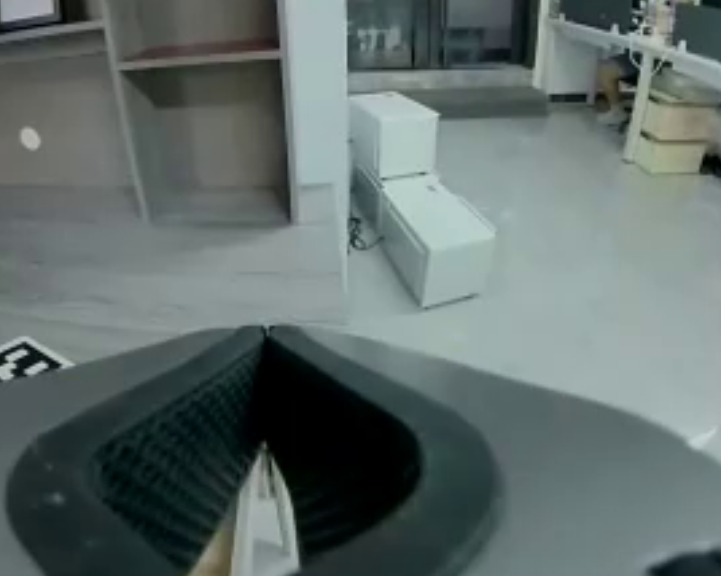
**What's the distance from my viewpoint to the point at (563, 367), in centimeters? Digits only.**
142

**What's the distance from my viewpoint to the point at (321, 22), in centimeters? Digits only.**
56

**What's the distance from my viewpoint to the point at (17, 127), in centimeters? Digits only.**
60

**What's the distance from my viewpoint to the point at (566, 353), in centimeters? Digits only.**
146

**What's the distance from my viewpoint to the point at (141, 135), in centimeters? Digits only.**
56

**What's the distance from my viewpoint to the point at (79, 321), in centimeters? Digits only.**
46

